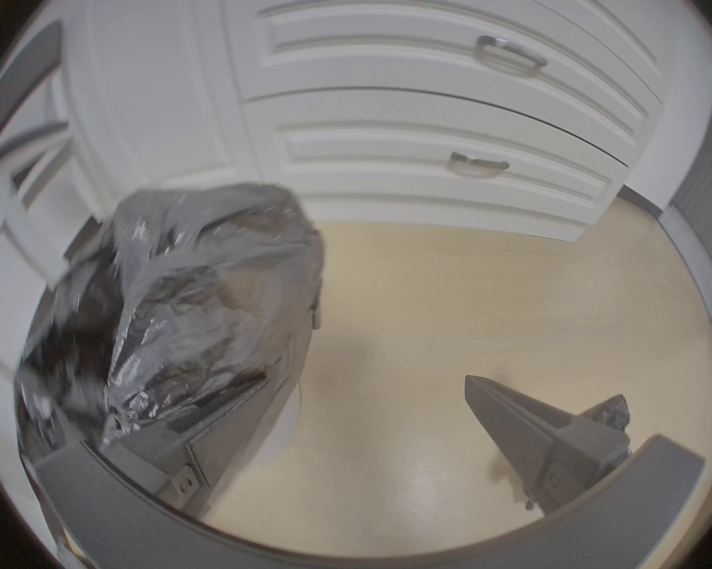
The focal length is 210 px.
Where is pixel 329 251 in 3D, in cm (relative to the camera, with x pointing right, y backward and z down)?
(-5.3, -41.1, -6.5)

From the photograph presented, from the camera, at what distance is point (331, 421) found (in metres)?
0.25

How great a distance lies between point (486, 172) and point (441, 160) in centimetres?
9.1

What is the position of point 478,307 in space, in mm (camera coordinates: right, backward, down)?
(211, -328, 41)

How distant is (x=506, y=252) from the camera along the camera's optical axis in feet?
1.29

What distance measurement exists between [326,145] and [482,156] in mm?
267

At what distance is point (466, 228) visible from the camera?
1.415 feet

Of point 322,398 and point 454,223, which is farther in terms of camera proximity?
point 454,223

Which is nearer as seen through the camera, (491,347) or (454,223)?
(491,347)

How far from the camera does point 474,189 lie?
1.112ft

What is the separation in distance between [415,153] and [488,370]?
36.5cm

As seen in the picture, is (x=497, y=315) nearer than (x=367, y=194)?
Yes

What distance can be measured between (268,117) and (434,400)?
1.614ft

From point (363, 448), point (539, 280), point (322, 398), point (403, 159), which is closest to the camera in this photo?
point (363, 448)

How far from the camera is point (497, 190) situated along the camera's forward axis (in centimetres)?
33.1

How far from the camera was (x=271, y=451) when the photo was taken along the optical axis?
22.5cm

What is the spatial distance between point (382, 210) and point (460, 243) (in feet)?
0.59

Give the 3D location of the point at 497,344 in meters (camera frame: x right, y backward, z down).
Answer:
(0.227, -0.290, 0.099)

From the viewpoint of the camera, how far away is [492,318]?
1.036 feet

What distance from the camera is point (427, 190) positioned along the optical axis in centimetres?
35.7

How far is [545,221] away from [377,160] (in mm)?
417

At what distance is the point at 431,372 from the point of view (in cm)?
27.9

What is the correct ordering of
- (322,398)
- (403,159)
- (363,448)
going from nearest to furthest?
(363,448) < (322,398) < (403,159)
